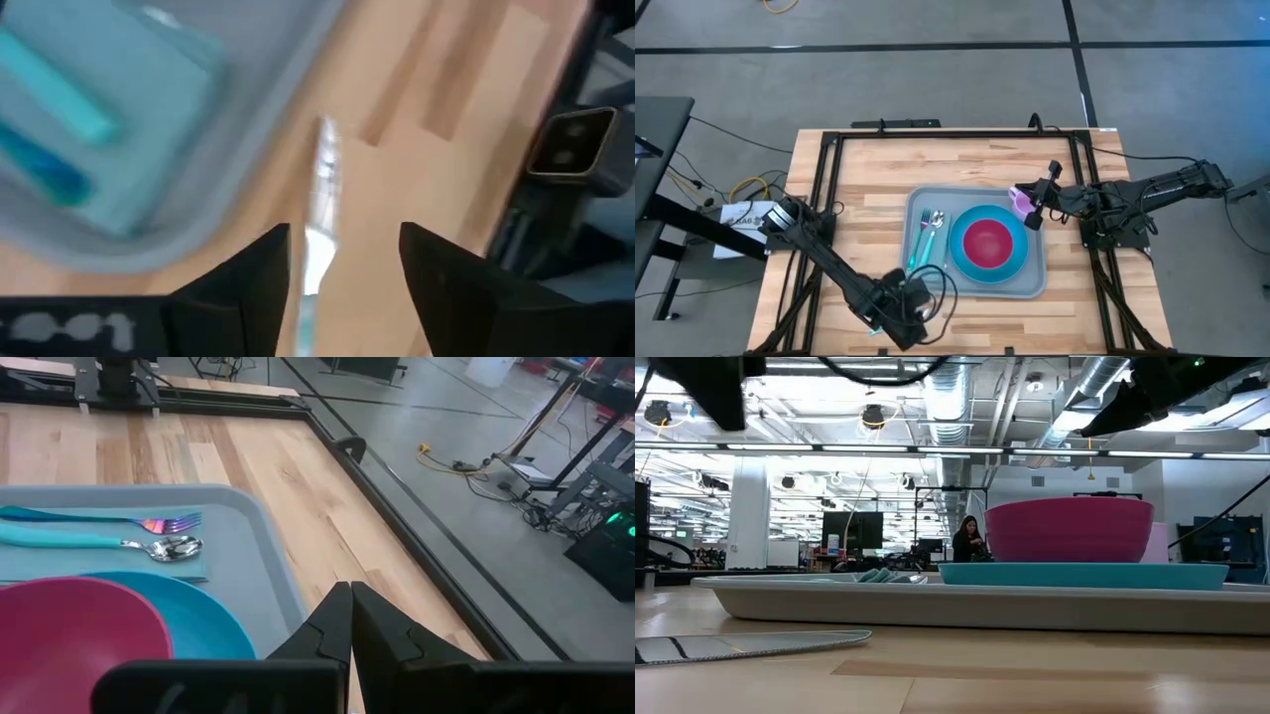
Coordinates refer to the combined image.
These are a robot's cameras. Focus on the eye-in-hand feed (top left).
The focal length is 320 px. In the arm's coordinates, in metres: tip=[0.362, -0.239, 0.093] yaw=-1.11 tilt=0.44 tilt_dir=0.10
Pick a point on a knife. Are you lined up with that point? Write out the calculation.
Knife: at (323, 178)
Spot straight below the gripper: (312, 221)
Offset right in the image: about 0.006 m
Offset up in the image: about 0.026 m
Image right, in the arm's axes = (cos(yaw), sin(yaw)) = (cos(-1.11), sin(-1.11)) = (0.445, -0.896)
Image up, in the arm's axes = (-sin(yaw), cos(yaw)) = (0.896, 0.445)
Move = offset right * image right + offset up * image up = 0.006 * (0.445, -0.896) + 0.026 * (0.896, 0.445) = (0.026, 0.006) m
New position = tip + move = (0.362, -0.239) + (0.026, 0.006) = (0.388, -0.233) m
Distance to move = sqrt(0.026^2 + 0.006^2) = 0.027 m
Lined up (within 0.02 m)? 0.027 >= 0.02, so no
